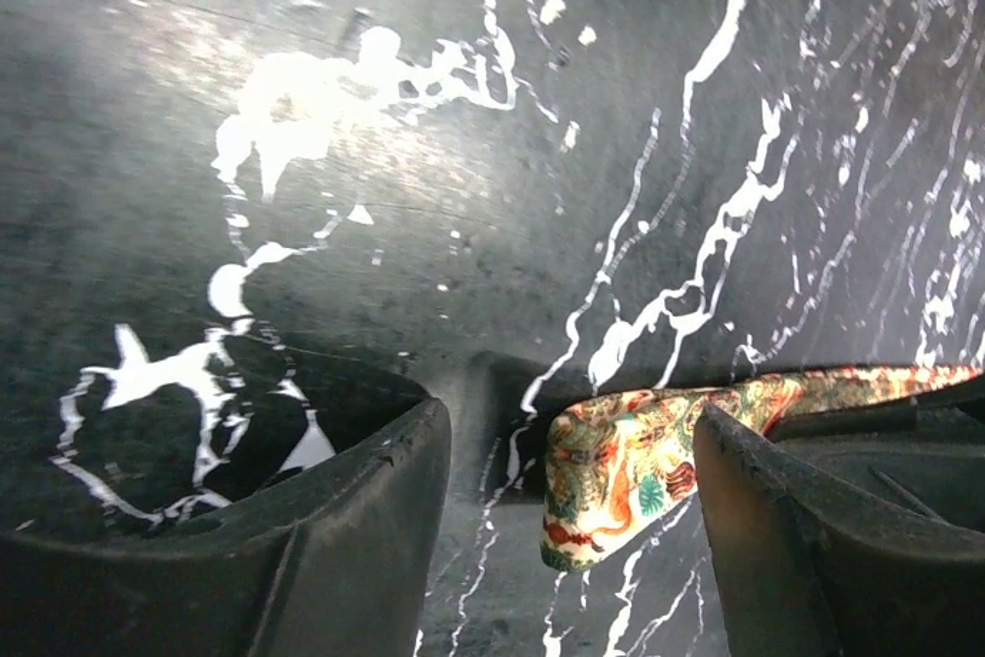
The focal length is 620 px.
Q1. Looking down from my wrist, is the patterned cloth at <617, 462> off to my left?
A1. nope

